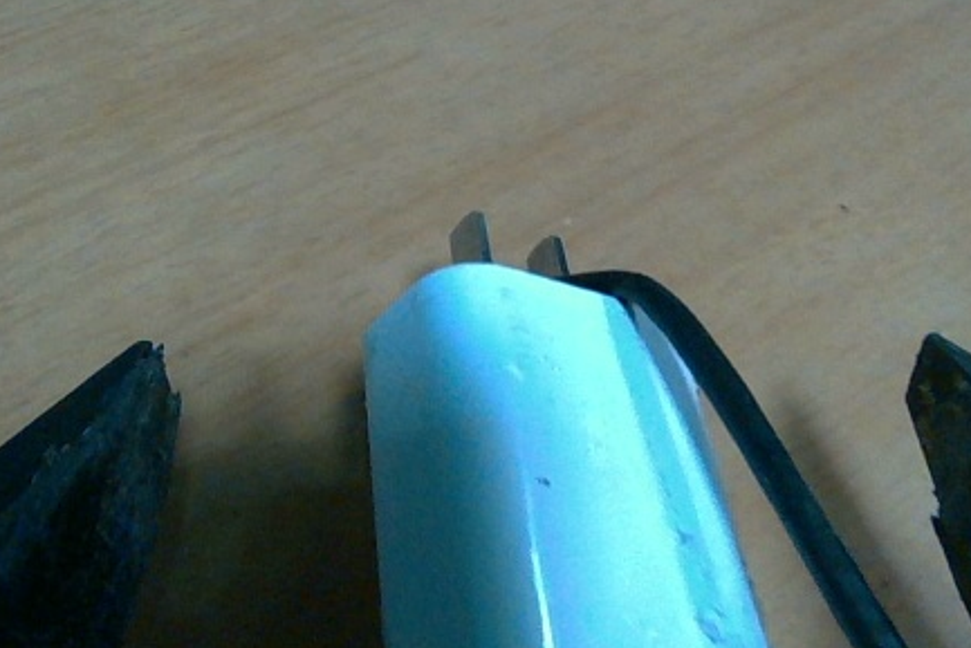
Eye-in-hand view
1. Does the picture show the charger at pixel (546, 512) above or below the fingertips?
below
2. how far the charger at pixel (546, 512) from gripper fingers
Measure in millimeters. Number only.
22
